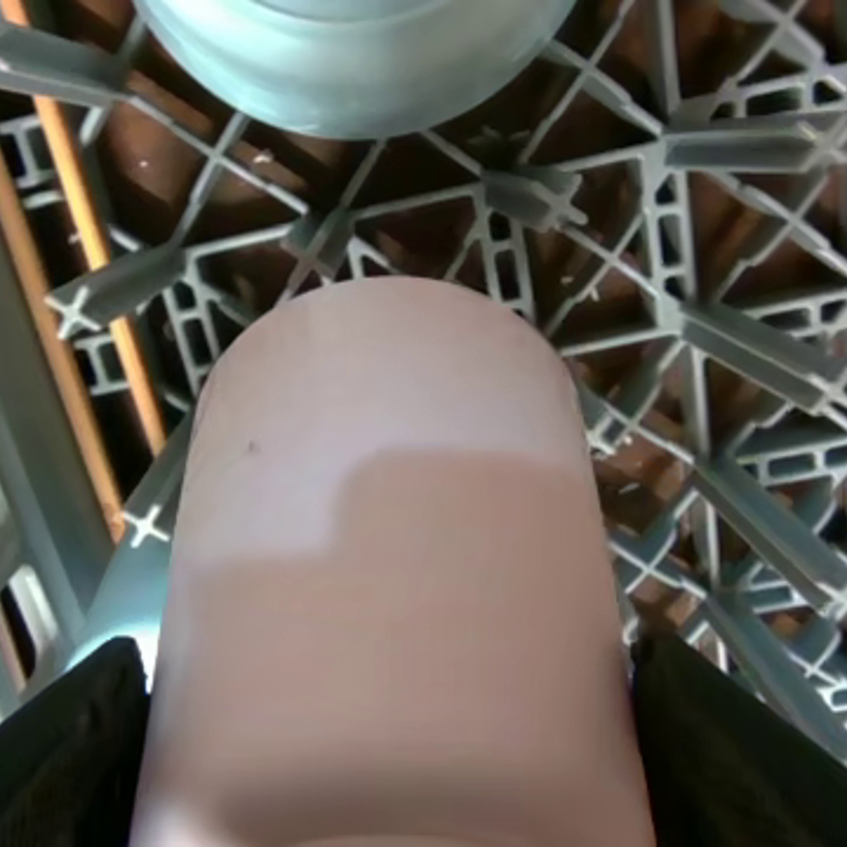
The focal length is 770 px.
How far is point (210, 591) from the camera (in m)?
0.085
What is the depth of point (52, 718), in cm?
7.2
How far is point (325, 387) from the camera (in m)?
0.095
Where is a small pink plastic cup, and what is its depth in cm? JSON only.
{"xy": [375, 497], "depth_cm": 8.4}
